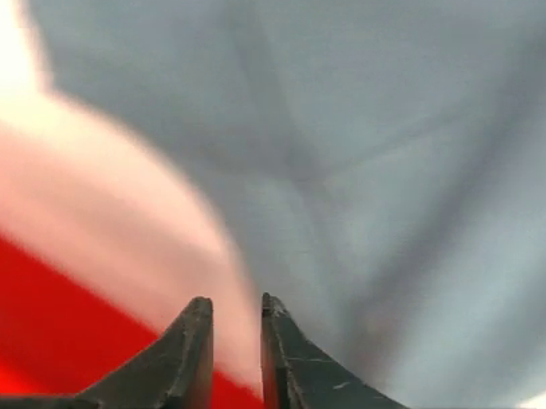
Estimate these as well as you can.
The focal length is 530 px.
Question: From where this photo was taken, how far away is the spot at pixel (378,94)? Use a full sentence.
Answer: The range from the camera to the spot at pixel (378,94) is 177 mm.

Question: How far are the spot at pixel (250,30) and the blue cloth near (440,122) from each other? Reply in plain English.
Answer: Straight-line distance, the spot at pixel (250,30) to the blue cloth near (440,122): 69 mm.

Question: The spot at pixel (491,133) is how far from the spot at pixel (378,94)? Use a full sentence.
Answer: The spot at pixel (491,133) lies at a distance from the spot at pixel (378,94) of about 37 mm.

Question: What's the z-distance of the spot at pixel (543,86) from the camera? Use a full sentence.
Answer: The spot at pixel (543,86) sits 166 mm from the camera.

